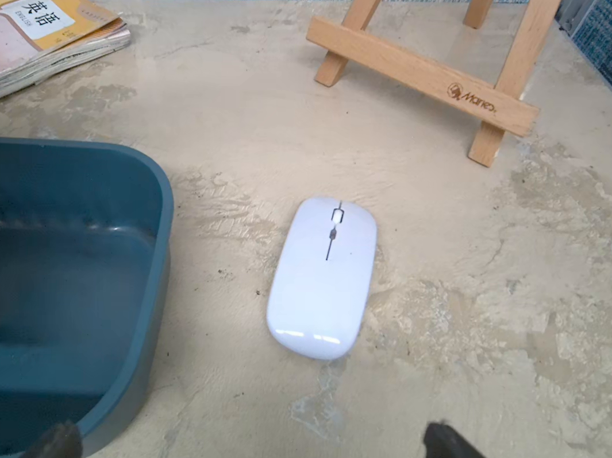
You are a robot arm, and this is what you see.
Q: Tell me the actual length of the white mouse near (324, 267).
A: 10.6 centimeters
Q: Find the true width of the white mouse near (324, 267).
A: 5.6 centimeters
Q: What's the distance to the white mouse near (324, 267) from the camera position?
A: 24.0 centimeters
